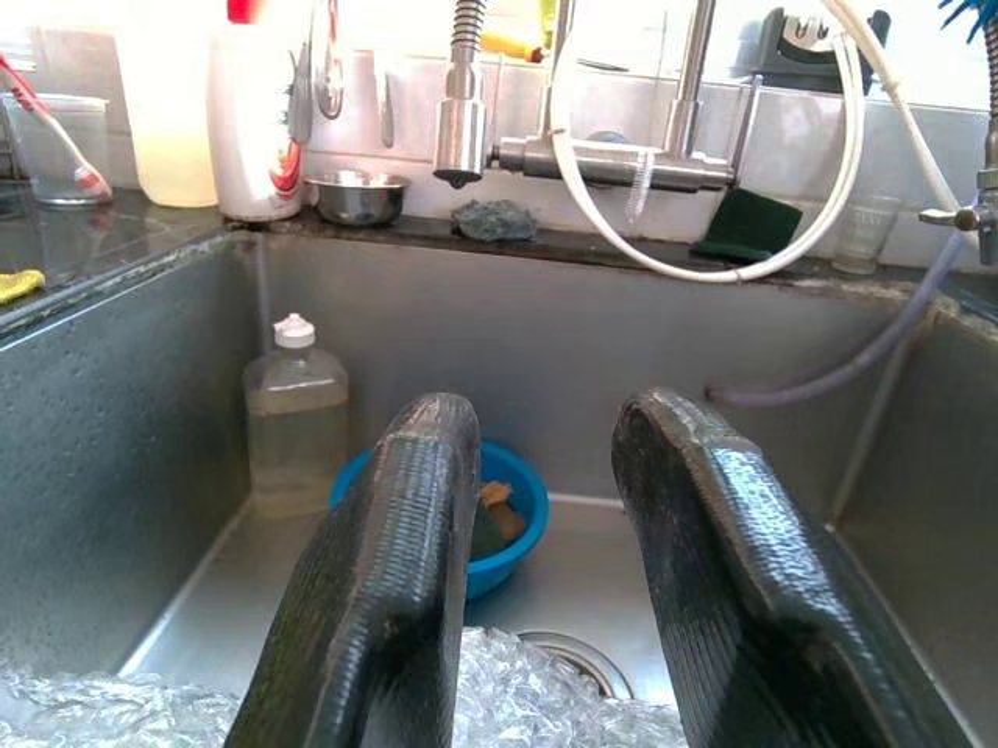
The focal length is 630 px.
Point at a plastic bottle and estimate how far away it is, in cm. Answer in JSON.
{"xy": [297, 385], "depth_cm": 48.4}
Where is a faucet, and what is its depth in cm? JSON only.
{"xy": [680, 170], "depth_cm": 46.5}
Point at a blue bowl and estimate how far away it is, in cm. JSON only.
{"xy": [501, 466], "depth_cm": 53.5}
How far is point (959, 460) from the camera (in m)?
0.416
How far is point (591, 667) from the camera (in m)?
0.425
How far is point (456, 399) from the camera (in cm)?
9.4
